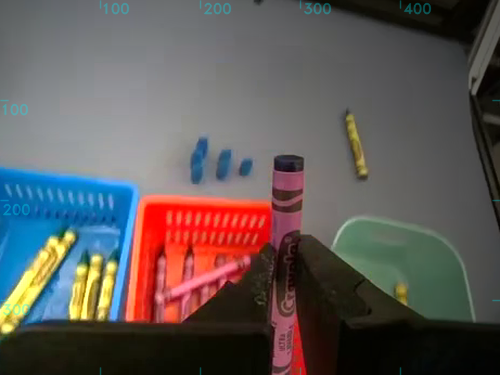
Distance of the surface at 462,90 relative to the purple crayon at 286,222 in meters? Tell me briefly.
approx 0.492 metres
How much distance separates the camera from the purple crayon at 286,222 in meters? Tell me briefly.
Approximately 0.095 metres.
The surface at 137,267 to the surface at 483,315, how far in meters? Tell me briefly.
It's about 0.305 metres.
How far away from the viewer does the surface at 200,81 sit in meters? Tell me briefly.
It's about 0.382 metres away.
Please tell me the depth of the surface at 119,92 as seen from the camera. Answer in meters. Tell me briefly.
0.351 metres or so.
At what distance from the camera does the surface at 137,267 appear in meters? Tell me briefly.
It's 0.215 metres away.
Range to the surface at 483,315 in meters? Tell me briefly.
Close to 0.318 metres.
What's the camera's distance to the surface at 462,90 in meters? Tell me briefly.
Somewhere near 0.479 metres.
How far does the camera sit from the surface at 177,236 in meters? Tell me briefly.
Roughly 0.274 metres from the viewpoint.
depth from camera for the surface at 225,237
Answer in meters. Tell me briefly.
That's 0.280 metres.
